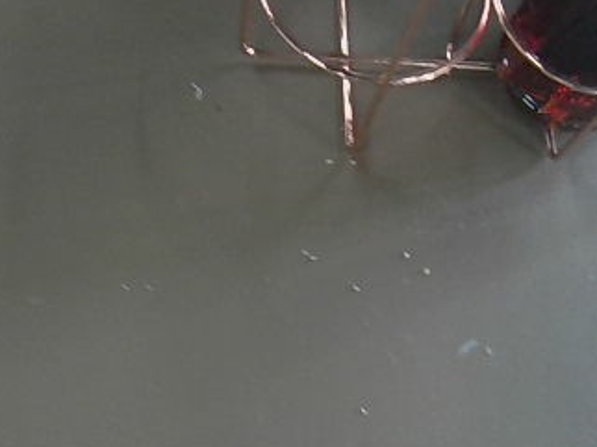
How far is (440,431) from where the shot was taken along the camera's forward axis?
31.7 cm

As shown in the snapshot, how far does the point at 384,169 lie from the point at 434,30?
0.072 meters

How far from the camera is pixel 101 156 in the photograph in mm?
338

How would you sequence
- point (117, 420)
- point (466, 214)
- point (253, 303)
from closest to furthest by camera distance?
1. point (117, 420)
2. point (253, 303)
3. point (466, 214)

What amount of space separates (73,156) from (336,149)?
10.2 centimetres

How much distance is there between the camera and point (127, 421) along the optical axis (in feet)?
0.994

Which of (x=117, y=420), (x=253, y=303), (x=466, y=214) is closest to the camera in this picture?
(x=117, y=420)

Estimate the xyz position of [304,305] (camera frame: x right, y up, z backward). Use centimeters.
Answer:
(0.2, -3.1, -32.8)

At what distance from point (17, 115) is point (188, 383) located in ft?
0.398

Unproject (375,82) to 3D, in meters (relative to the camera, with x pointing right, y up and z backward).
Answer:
(0.032, 0.059, -0.367)

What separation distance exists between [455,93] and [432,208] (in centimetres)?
5.5

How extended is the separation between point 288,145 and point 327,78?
0.036m

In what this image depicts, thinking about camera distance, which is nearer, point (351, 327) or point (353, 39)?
point (351, 327)

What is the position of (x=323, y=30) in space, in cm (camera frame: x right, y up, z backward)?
(1.1, 8.1, -37.3)

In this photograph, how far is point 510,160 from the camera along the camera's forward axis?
0.365m

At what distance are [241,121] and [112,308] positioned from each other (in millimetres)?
92

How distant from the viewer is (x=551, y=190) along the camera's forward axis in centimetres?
36.2

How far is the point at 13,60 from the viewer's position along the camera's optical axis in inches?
13.69

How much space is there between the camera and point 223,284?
0.326 meters

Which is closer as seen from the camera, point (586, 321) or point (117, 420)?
point (117, 420)

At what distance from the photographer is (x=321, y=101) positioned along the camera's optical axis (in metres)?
0.361

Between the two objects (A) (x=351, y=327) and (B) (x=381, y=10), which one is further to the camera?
(B) (x=381, y=10)

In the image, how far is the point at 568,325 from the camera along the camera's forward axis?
34.0 centimetres
